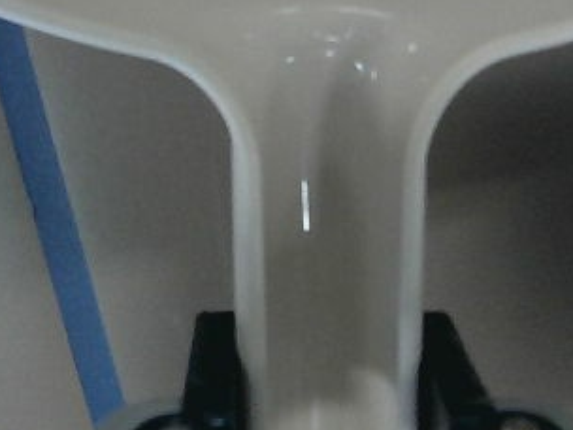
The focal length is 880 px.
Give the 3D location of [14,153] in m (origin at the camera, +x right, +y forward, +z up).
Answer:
(-0.066, 0.212, 0.015)

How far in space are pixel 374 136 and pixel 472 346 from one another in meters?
0.09

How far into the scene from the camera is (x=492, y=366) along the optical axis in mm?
225

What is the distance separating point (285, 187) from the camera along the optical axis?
15.1 centimetres

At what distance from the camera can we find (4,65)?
0.21m

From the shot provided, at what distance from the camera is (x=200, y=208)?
0.704ft

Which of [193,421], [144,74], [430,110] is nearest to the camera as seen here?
[193,421]

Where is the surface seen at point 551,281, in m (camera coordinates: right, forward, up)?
(0.064, 0.217, -0.016)

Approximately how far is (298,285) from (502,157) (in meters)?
0.08

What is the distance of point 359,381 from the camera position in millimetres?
153

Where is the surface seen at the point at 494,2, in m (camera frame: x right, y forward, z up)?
(0.037, 0.154, 0.037)

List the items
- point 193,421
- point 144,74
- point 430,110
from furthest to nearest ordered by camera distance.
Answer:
point 144,74, point 430,110, point 193,421

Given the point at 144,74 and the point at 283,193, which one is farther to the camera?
the point at 144,74

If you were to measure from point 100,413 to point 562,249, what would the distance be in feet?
0.41

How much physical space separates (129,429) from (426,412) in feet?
0.17

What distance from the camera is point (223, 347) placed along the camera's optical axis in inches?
5.66

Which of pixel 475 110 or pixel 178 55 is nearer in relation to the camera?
pixel 178 55

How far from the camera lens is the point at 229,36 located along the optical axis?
5.99 inches

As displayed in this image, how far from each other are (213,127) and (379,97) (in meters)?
0.07

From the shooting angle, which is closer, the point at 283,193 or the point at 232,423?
the point at 232,423

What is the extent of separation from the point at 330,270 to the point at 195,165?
6.9cm

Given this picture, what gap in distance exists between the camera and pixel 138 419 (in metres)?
0.12

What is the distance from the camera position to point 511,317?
0.22m
